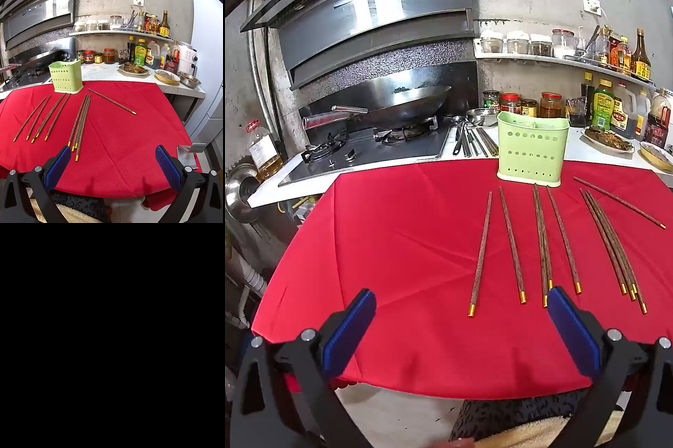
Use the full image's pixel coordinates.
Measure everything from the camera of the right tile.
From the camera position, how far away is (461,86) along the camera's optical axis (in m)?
0.753

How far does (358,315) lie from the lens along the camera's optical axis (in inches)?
3.49

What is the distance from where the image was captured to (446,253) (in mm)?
318

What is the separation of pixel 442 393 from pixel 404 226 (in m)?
0.276

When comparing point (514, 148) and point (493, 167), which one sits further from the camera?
point (493, 167)

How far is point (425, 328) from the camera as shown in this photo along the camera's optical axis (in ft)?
0.771

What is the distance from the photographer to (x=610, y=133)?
578mm

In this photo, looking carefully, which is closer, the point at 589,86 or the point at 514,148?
the point at 514,148

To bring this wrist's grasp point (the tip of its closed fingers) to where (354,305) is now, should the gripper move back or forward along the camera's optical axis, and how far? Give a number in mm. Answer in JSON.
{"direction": "back", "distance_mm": 38}

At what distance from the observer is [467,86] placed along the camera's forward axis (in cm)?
75.1

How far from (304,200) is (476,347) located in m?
1.052

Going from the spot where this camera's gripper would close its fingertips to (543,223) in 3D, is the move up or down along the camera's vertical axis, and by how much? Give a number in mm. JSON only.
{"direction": "up", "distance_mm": 41}

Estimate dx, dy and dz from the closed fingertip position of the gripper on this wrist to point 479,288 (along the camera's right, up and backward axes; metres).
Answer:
(0.033, -0.045, -0.139)

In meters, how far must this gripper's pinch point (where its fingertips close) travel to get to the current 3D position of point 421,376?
0.149

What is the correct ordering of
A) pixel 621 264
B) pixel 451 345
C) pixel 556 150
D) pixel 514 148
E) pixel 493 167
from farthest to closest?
pixel 493 167
pixel 514 148
pixel 556 150
pixel 621 264
pixel 451 345

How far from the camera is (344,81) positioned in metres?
0.741

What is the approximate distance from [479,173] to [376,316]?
0.363 m

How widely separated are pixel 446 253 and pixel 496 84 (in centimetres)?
77.7

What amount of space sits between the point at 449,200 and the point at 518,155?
16.4cm

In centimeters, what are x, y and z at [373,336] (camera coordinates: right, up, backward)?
(-9.9, -14.2, -23.1)

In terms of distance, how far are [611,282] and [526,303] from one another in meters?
0.138

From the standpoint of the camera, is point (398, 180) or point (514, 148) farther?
point (398, 180)

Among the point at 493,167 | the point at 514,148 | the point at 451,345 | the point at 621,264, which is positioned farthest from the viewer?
the point at 493,167

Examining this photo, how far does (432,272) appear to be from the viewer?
0.297 metres

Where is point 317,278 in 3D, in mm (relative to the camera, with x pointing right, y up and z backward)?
(-228, -90, -309)

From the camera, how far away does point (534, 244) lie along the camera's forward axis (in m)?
0.308

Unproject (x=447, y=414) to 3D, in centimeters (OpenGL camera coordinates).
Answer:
(-1.9, -68.0, -53.4)
